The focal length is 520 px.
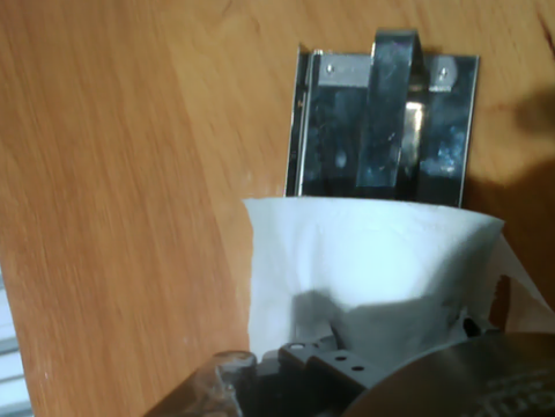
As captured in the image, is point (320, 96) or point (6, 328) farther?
point (6, 328)

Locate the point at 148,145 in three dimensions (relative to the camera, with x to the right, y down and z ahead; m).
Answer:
(-0.085, -0.041, 0.349)

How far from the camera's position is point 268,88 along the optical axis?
327 millimetres

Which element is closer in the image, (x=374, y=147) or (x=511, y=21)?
(x=374, y=147)

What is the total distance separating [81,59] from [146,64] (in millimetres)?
48

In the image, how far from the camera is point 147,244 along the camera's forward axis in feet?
1.15

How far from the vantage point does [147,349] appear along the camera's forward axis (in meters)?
0.35

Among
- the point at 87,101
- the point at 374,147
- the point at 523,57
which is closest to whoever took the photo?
the point at 374,147

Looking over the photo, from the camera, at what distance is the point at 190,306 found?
13.44 inches

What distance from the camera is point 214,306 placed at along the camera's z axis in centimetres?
33.7

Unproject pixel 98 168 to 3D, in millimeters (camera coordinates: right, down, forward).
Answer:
(-120, -27, 358)

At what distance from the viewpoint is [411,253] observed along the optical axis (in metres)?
0.18

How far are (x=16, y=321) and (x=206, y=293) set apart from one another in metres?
0.14

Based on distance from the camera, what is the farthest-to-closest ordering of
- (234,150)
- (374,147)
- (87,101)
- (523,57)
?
(87,101) > (234,150) > (523,57) > (374,147)

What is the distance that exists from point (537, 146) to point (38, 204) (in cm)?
32.2

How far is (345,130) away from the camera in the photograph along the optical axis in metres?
0.31

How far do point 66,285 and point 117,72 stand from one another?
0.486 ft

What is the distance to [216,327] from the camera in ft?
1.10

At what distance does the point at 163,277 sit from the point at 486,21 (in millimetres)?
250

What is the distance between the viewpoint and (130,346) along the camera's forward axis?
35.2 centimetres

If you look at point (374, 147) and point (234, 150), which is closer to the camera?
point (374, 147)

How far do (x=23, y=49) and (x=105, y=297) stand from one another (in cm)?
18.1

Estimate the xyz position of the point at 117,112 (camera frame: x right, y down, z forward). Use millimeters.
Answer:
(-106, -63, 354)
